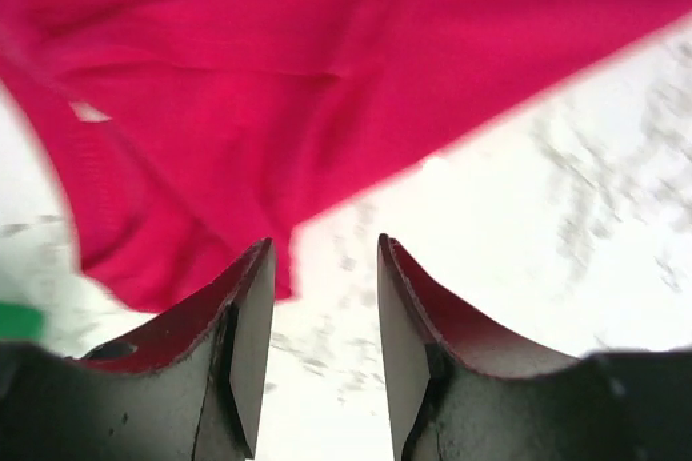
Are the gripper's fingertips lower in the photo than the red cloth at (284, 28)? Yes.
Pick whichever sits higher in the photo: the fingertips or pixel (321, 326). The fingertips.
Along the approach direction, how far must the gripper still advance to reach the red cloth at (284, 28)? 14.4 cm.
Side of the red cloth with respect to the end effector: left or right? Left.
